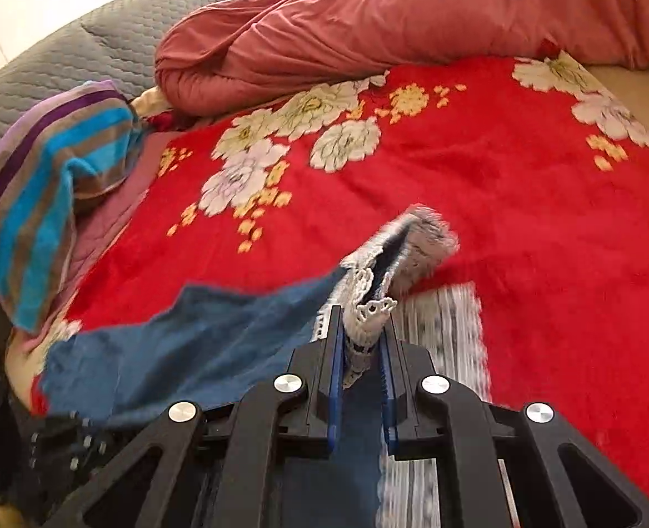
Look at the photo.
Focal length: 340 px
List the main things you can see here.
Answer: There is a black gripper, a blue cloth with pale lacy trim, a red floral blanket, a pinkish-red bunched fabric, a striped cloth and a grey quilted surface.
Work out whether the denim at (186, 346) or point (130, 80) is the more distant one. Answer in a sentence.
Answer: That would be point (130, 80).
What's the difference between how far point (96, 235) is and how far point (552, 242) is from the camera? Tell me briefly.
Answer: 0.420 m, approximately.
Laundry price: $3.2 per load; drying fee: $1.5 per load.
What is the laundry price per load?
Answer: The laundry price is $3.2 per load.
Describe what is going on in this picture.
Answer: A black two-fingered gripper is holding the lacy edge of a blue cloth above a bed or similar soft surface. Under it is a bright red blanket with a floral pattern, and other bunched-up fabrics lie around it.
